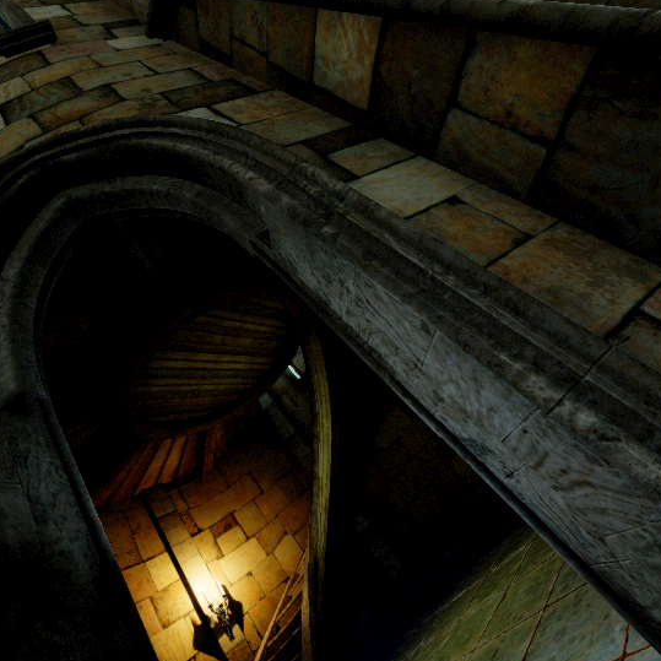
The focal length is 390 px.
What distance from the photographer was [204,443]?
8.68 m

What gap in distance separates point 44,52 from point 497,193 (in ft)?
13.6

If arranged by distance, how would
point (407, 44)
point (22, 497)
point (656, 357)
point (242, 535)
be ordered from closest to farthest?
point (656, 357)
point (22, 497)
point (407, 44)
point (242, 535)

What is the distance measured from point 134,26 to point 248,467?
9301 millimetres

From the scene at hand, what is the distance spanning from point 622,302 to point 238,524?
984 centimetres

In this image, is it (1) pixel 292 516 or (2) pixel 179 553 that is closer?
(2) pixel 179 553

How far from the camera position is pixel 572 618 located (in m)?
3.16

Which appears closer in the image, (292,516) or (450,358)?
(450,358)

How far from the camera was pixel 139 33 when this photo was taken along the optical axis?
152 inches

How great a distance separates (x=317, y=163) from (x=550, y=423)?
5.28ft

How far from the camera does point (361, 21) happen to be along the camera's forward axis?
2069mm

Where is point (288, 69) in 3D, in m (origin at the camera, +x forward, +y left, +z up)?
(2.66, 0.29, 1.79)

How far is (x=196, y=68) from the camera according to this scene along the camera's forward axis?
124 inches

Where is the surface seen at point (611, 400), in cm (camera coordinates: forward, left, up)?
(107, -76, -19)

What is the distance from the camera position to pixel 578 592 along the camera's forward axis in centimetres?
343

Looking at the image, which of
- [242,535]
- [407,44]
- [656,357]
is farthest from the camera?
[242,535]

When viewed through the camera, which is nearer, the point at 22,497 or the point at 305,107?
the point at 22,497

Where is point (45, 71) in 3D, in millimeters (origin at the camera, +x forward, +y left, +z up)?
(3174, 2344, 2134)

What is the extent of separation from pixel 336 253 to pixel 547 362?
0.84 m

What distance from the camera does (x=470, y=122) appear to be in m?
1.85

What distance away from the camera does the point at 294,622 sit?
6.79 meters

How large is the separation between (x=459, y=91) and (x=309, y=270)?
3.57 ft

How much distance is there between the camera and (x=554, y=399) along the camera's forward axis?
108cm
